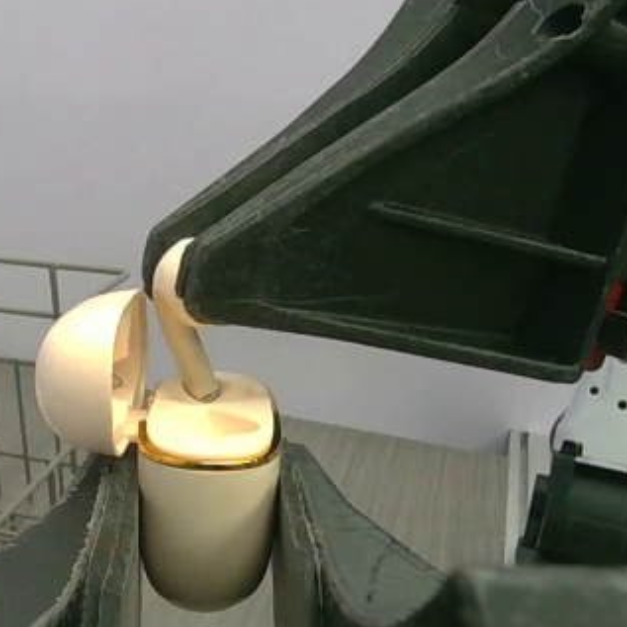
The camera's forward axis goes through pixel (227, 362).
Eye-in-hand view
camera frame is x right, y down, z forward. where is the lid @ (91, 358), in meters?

(-0.021, -0.001, 0.122)

